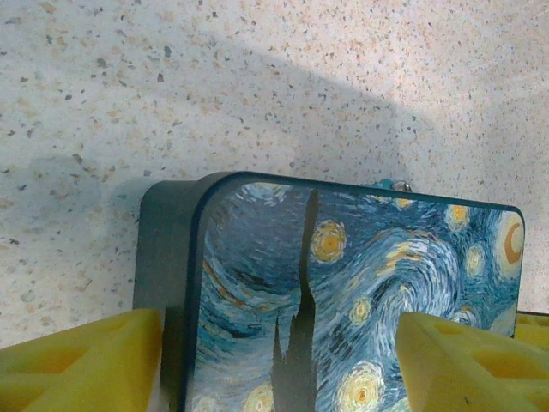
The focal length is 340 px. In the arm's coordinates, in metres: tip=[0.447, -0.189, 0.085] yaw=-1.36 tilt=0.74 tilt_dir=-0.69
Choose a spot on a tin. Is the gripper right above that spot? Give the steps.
Tin: at (343, 282)
Going straight down, the gripper lands at: (279, 328)
Offset right in the picture: about 0.020 m
Offset up in the picture: about 0.011 m
Picture right, in the arm's axes = (cos(yaw), sin(yaw)) = (cos(-1.36), sin(-1.36)) = (0.209, -0.978)
Picture up, in the arm's axes = (-sin(yaw), cos(yaw)) = (0.978, 0.209)
Move = offset right * picture right + offset up * picture up = 0.020 * (0.209, -0.978) + 0.011 * (0.978, 0.209) = (0.015, -0.017) m
Goal = tip + move = (0.447, -0.189) + (0.015, -0.017) = (0.462, -0.206) m
Length of the move = sqrt(0.015^2 + (-0.017)^2) = 0.023 m
Lined up (within 0.02 m)? 0.023 >= 0.02, so no
